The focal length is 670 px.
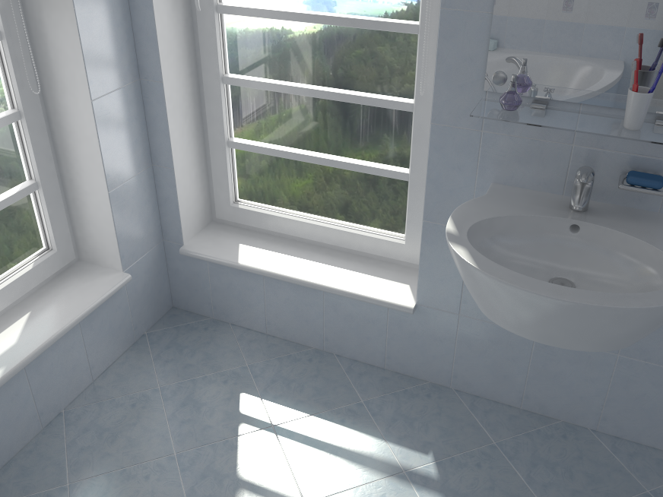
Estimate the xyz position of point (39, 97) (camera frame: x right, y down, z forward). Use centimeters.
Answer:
(-97, -50, 220)

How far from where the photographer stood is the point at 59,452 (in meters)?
2.22

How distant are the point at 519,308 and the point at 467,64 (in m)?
0.71

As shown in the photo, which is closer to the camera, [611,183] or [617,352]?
[611,183]

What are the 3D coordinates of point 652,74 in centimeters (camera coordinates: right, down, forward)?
(81, -44, 169)

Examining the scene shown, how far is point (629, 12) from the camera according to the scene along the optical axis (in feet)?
5.40

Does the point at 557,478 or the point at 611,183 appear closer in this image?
the point at 611,183

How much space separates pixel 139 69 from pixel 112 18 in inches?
8.5

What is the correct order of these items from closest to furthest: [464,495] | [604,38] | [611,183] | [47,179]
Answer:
[604,38] → [611,183] → [464,495] → [47,179]

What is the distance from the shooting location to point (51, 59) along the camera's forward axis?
215 cm

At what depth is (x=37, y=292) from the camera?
2403mm

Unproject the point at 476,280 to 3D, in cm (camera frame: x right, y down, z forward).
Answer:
(35, 8, 166)

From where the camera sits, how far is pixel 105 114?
2239 mm

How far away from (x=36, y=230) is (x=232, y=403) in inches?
36.1

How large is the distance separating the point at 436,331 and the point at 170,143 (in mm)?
1175

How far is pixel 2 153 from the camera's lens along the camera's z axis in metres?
2.14

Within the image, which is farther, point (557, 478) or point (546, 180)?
point (557, 478)

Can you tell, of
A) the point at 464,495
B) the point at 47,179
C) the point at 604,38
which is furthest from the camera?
the point at 47,179

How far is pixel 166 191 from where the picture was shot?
258 cm

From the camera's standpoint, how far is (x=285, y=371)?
255cm

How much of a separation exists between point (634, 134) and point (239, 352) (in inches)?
64.2

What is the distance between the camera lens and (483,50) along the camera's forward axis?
184 cm

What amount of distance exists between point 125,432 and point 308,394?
2.10ft
